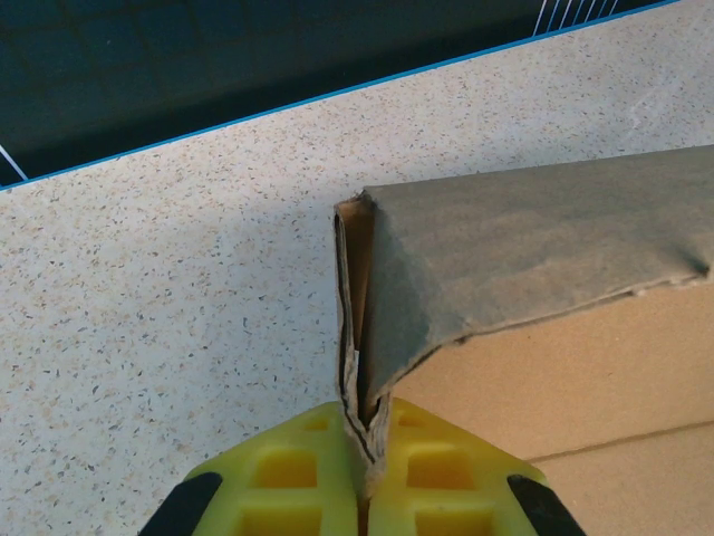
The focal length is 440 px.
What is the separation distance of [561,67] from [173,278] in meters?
0.396

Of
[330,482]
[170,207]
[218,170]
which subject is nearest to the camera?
[330,482]

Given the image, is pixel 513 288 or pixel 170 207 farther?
pixel 170 207

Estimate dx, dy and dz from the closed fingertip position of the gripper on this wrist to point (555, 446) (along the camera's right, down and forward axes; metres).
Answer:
(0.088, 0.046, 0.101)

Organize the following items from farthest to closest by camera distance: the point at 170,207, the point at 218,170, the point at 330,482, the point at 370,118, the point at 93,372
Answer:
the point at 370,118
the point at 218,170
the point at 170,207
the point at 93,372
the point at 330,482

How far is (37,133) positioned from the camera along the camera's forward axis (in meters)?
0.314

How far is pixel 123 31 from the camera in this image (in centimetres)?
29.2

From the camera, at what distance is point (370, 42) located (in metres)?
0.384

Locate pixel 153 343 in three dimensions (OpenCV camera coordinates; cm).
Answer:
(-11.7, 4.4, 24.9)

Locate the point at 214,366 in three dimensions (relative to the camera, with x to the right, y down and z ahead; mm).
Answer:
(-80, 56, 242)

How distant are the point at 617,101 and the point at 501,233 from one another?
1.297 ft

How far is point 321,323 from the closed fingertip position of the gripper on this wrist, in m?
0.166

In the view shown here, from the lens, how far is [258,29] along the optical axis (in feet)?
1.087

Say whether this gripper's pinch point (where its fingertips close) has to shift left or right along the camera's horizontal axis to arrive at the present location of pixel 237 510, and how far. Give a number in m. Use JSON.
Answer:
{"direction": "left", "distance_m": 0.017}

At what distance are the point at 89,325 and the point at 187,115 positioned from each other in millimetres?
192

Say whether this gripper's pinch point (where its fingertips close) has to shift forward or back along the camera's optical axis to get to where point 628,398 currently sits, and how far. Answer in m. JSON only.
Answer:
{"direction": "forward", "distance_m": 0.095}

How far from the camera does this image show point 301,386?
237 mm

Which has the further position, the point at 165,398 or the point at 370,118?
the point at 370,118

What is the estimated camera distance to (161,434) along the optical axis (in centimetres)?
22.1

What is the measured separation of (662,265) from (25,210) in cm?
36.8

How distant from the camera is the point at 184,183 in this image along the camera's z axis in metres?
0.320

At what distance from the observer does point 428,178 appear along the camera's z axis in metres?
0.328

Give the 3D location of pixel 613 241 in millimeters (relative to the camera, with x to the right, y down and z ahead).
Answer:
(46, -5, 78)

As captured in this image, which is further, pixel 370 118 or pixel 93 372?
pixel 370 118

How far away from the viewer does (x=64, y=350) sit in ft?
0.807

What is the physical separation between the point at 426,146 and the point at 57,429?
30.3cm

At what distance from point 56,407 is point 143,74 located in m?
0.234
